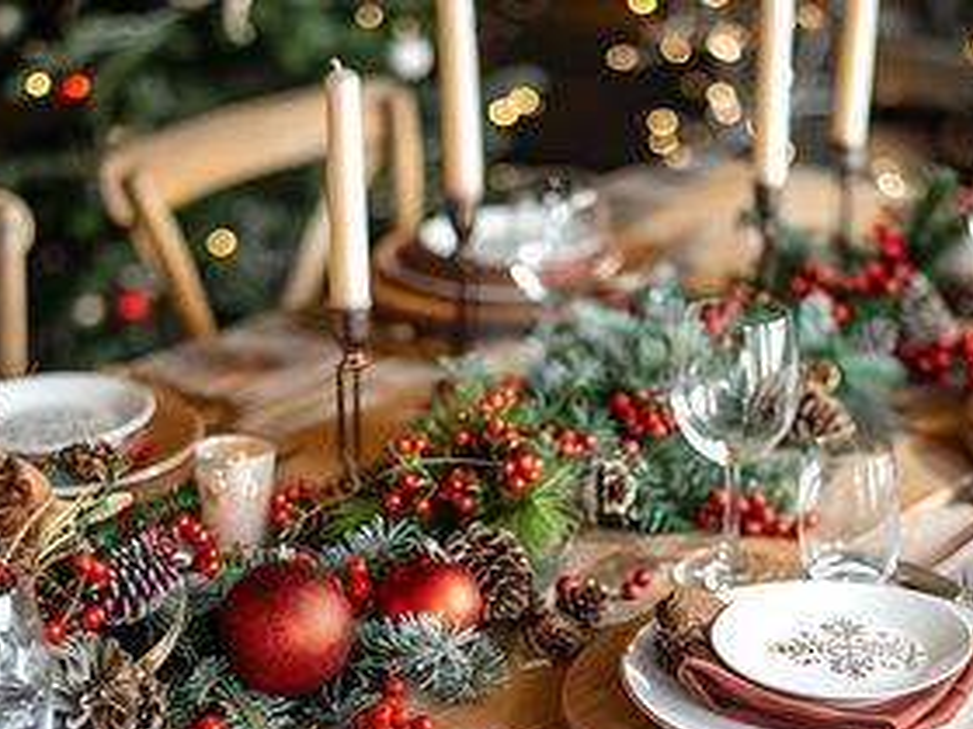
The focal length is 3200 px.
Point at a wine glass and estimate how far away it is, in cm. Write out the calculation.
Pixel: (731, 411)
Opposite edges: (724, 588), (738, 300)
Apparent size = √((738 - 724)² + (588 - 300)²) = 288 px
Physical size ≈ 20.1 cm
Depth = focal length · physical size / apparent size = 3200 · 20.1 / 288 = 223.3 cm
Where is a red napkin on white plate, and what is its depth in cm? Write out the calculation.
Pixel: (835, 716)
Opposite edges: (686, 689), (967, 699)
Apparent size = √((967 - 686)² + (699 - 689)²) = 281 px
Physical size ≈ 17.6 cm
Depth = focal length · physical size / apparent size = 3200 · 17.6 / 281 = 200.4 cm
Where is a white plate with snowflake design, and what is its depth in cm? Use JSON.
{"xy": [842, 640], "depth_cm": 210.6}
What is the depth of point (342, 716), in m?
2.06
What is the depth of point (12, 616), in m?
1.76
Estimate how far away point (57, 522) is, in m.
2.03
